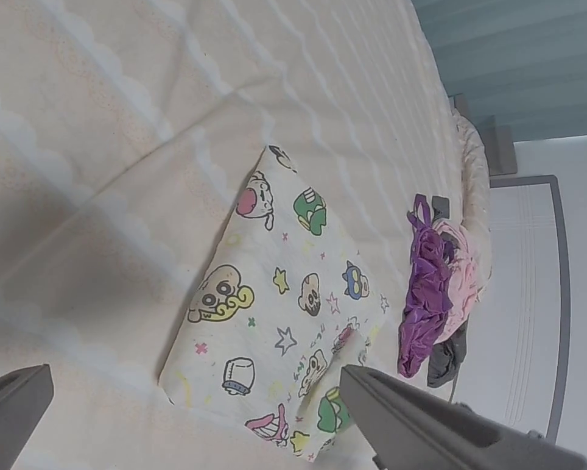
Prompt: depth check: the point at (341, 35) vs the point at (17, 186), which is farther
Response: The point at (341, 35)

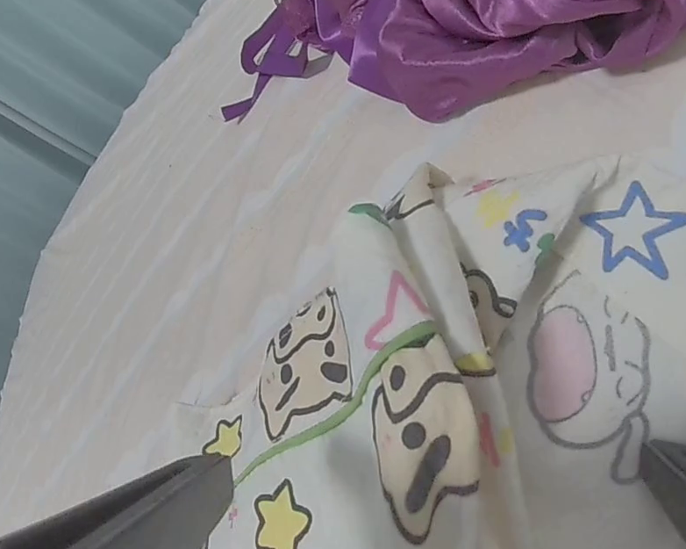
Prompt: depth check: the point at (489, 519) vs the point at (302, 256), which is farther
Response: The point at (302, 256)

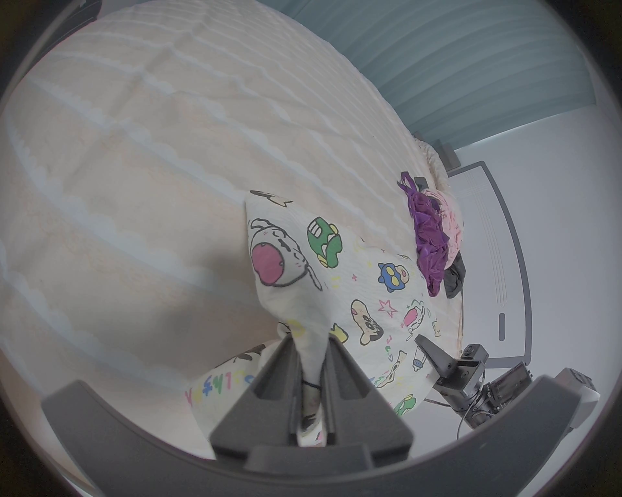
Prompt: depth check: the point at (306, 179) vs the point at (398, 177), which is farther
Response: The point at (398, 177)

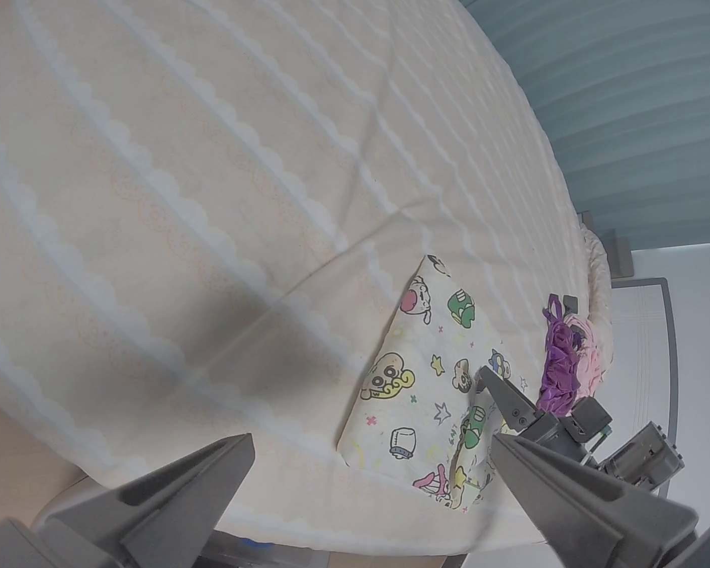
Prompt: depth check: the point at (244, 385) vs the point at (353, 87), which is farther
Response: The point at (353, 87)

